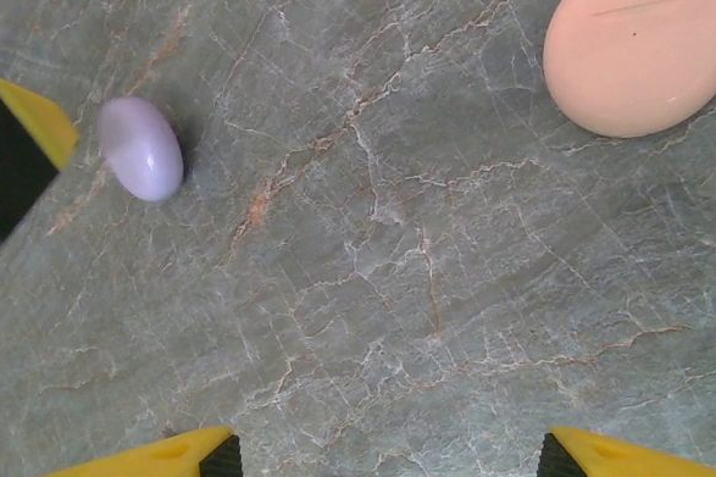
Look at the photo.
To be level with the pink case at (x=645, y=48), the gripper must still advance 0.069 m.
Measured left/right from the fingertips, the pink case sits 0.068 m to the right.
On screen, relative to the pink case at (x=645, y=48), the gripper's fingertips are lower.
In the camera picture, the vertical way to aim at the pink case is up.
